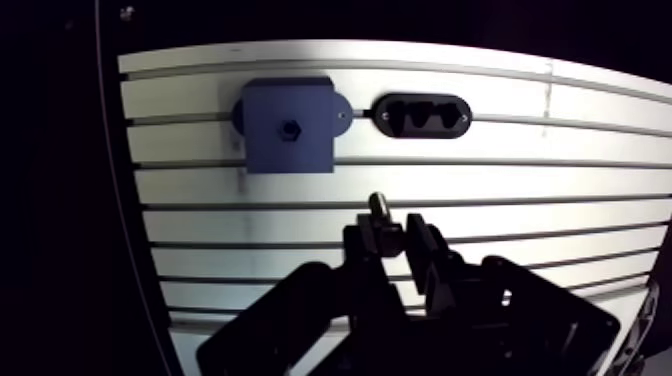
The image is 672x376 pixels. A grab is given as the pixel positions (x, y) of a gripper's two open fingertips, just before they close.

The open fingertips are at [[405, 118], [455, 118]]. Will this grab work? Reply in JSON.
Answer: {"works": false, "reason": "too_narrow"}

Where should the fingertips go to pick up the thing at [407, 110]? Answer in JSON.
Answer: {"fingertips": [[421, 147], [424, 89]]}

